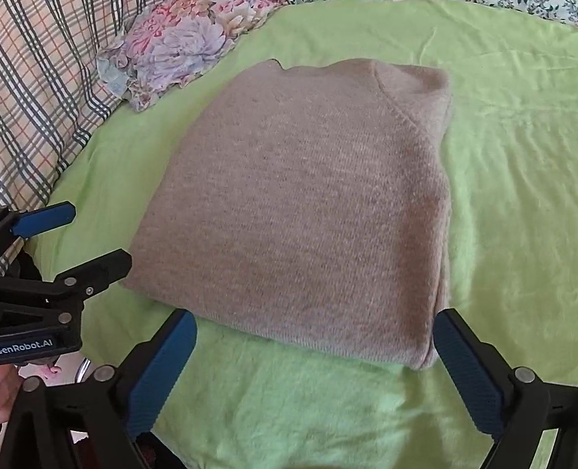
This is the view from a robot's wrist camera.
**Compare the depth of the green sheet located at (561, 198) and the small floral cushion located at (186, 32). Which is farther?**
small floral cushion

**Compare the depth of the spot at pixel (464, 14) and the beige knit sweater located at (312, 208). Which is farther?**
spot at pixel (464, 14)

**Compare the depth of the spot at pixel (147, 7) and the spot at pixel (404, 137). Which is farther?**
spot at pixel (147, 7)

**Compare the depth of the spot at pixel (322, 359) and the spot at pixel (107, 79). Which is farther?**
spot at pixel (107, 79)

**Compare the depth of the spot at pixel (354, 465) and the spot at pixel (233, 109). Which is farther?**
spot at pixel (233, 109)

